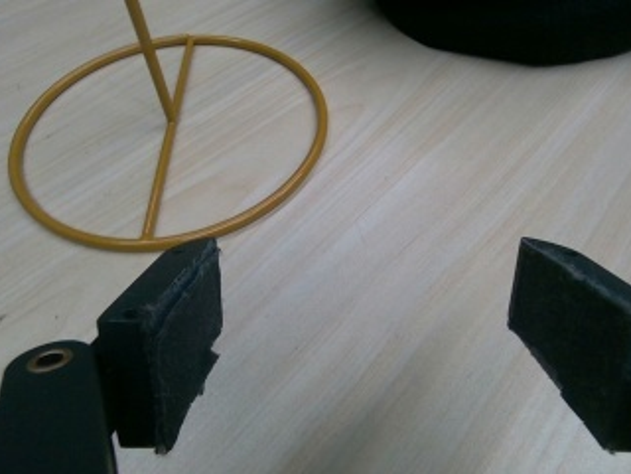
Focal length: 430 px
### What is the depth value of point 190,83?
0.248 m.

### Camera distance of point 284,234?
0.190 m.

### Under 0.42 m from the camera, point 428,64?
Yes.

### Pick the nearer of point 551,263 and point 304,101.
Point 551,263.

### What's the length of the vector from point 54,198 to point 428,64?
0.215 m.

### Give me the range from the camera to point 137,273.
0.178 m.

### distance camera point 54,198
0.203 m.

